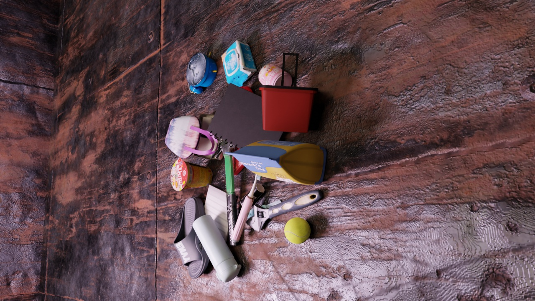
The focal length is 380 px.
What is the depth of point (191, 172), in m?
1.214
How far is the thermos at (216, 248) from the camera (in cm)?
115.9
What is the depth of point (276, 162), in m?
0.887
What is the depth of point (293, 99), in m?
0.904
